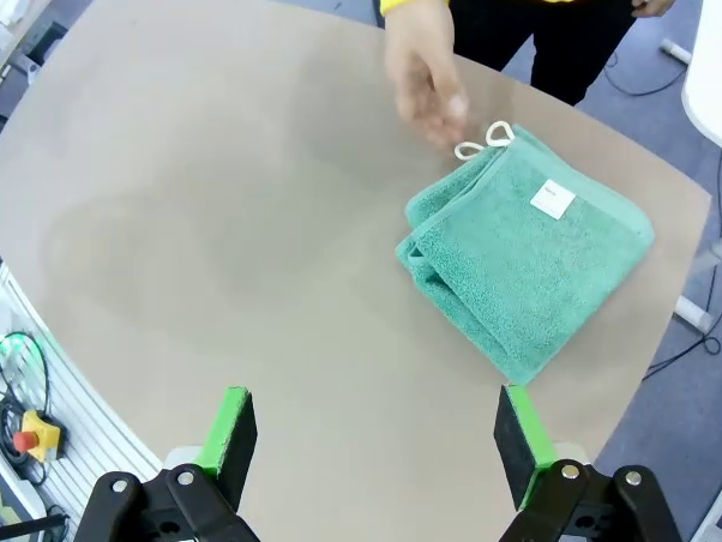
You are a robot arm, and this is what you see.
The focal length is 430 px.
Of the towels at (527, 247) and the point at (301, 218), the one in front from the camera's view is the towels at (527, 247).
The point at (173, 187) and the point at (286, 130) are 6.6 in apart.
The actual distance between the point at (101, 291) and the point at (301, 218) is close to 12.0 in.
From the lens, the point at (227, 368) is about 17.9 in away.
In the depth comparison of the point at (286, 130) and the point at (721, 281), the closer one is the point at (286, 130).
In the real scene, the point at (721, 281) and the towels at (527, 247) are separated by 50.3 in, point to point.
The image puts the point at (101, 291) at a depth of 20.6 in.
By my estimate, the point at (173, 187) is 20.7 in from the camera.
